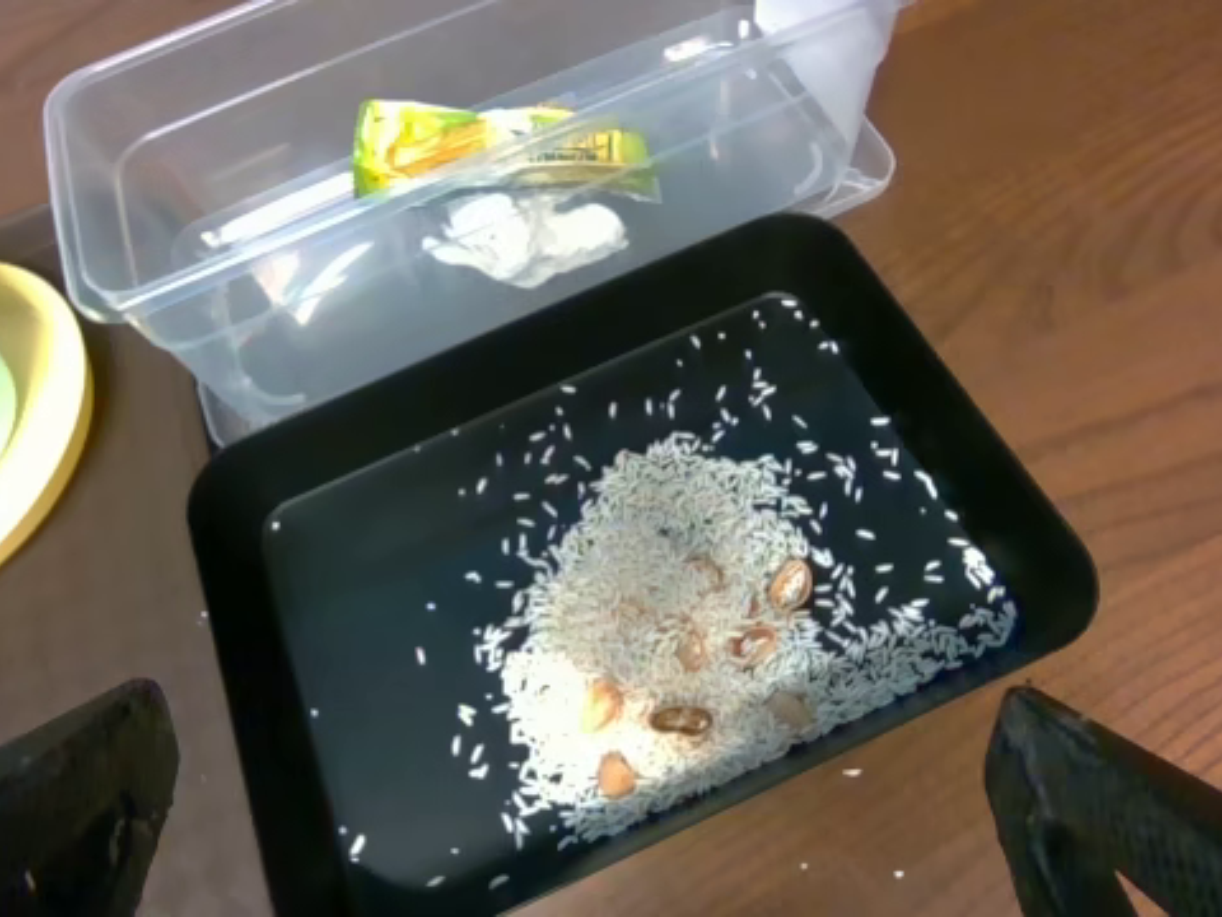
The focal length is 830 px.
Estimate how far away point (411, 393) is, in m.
0.33
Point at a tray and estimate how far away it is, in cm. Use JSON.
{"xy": [324, 587], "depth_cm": 31.9}
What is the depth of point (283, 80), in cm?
35.6
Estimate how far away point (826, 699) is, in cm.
27.6
